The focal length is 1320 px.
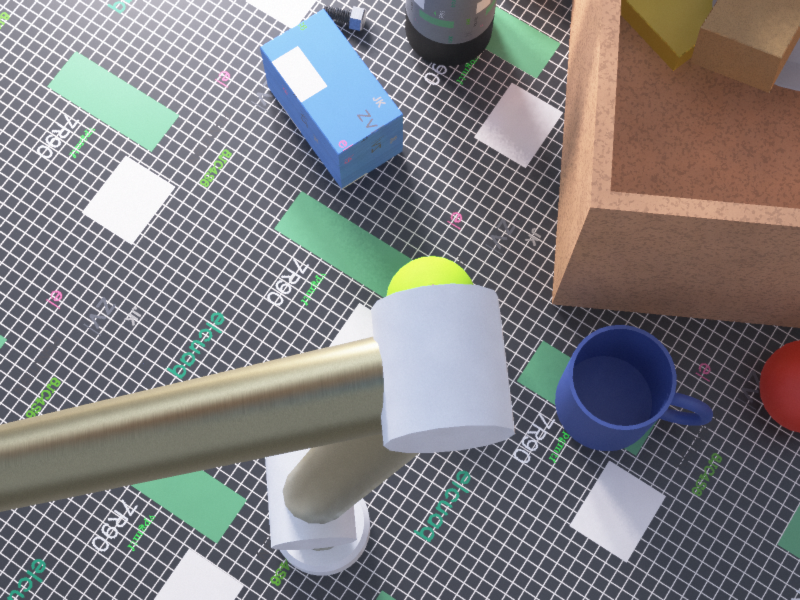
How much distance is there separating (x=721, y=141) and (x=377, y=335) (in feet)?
2.084

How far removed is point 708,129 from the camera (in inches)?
43.92

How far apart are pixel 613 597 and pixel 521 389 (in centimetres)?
17.5

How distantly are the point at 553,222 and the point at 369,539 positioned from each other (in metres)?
0.301

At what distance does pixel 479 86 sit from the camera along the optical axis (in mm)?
1130

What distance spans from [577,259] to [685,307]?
0.436 feet

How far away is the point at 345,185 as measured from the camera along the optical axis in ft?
3.602

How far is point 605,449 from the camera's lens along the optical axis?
1.032 m

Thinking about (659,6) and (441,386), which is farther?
(659,6)

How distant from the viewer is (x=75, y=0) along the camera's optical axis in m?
1.152

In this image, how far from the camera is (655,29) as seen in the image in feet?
3.654

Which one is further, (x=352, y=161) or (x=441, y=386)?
(x=352, y=161)

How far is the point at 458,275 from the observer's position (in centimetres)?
101.9

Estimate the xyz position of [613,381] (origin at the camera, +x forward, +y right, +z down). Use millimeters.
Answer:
(1050, 170, 65)

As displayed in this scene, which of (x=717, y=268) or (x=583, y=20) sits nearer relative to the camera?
(x=717, y=268)

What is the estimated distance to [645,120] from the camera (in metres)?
1.118

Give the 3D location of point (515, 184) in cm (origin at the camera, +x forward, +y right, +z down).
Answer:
(110.4, 9.7, -9.7)
